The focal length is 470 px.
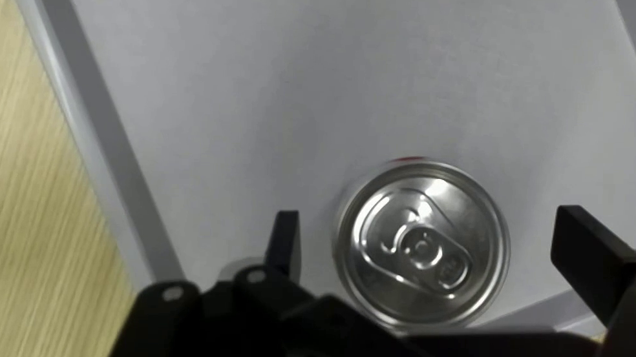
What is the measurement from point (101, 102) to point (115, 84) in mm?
12

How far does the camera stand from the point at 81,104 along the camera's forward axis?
241 millimetres

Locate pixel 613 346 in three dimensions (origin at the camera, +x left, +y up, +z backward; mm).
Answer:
(-52, -30, -82)

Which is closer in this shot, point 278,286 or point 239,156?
point 278,286

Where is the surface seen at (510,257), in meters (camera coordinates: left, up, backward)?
(-0.103, -0.043, -0.251)

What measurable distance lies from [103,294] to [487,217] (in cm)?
20.6

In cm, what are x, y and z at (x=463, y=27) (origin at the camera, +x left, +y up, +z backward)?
(-7.7, 8.1, -25.0)

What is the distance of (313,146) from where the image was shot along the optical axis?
25.3cm

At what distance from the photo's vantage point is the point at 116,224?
0.24m

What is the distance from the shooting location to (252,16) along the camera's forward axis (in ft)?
0.83

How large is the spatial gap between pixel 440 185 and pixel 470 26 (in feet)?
0.29

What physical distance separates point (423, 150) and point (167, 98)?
13.9 centimetres

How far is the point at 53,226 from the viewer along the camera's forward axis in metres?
0.26

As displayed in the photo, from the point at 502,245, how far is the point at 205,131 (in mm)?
168

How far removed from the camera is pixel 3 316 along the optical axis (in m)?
0.26

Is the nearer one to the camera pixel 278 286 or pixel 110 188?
pixel 278 286

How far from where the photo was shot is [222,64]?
0.836 feet

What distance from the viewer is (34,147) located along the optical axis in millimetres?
258

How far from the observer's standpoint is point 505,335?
97 millimetres

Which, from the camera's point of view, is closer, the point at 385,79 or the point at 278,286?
the point at 278,286

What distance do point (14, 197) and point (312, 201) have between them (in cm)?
15.8
